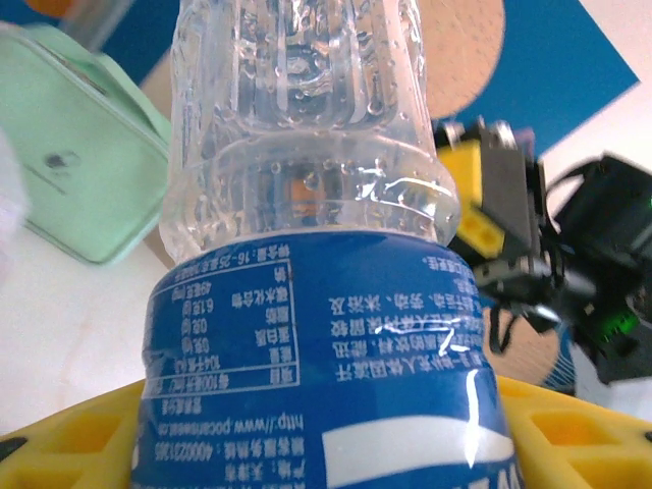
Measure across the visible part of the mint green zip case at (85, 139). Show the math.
True size ≈ 28.1 cm
Endpoints: (85, 49), (85, 261)
Size in pixels = 261 − 49 = 212 px
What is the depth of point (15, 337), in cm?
44.7
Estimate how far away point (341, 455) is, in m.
0.05
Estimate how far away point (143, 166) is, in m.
0.50
